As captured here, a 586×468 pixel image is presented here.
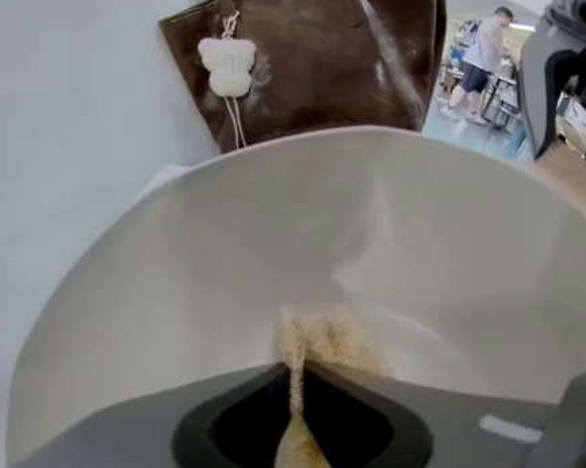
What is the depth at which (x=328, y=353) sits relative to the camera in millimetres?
106

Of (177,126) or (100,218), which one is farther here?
(177,126)

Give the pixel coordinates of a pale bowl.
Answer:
(259, 260)

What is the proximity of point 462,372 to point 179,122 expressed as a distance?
408 mm

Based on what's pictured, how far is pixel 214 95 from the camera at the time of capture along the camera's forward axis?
277 millimetres

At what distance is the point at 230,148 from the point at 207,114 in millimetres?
72

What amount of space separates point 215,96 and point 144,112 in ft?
0.363

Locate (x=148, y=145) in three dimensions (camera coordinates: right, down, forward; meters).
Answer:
(-0.180, -0.119, 0.222)

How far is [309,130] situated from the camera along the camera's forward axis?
28.7 centimetres

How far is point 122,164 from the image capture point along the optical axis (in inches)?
7.55

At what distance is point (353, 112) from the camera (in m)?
0.259

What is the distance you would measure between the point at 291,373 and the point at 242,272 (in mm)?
71

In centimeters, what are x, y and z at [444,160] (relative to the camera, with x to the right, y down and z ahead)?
(8.1, -4.2, 9.6)

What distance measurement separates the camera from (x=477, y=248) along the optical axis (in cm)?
9.5

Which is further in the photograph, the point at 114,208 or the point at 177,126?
the point at 177,126

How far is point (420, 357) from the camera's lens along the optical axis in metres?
0.100

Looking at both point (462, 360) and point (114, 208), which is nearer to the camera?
point (462, 360)

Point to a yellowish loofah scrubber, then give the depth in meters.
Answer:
(320, 341), 0.110 meters

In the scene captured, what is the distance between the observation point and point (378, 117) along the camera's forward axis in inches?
10.07

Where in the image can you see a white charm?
(228, 66)
